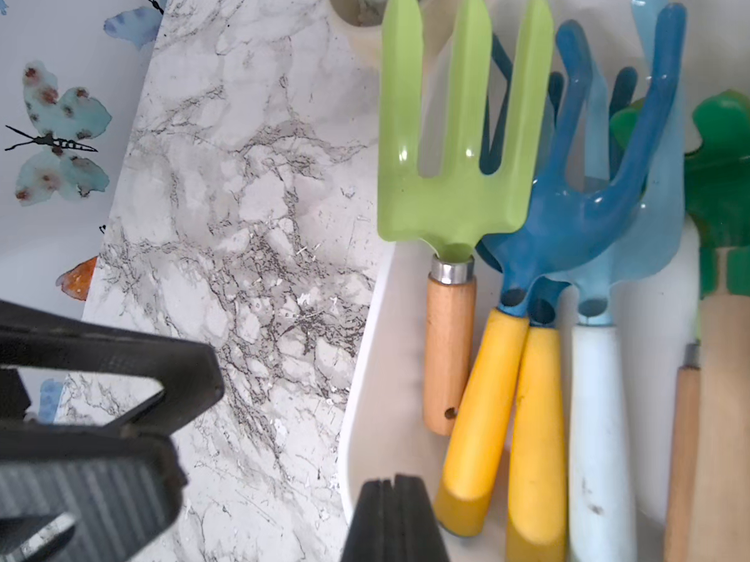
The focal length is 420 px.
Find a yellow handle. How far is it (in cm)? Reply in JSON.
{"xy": [480, 431], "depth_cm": 17.4}
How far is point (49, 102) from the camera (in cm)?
48.1
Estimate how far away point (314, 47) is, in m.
0.34
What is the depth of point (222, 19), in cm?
42.0
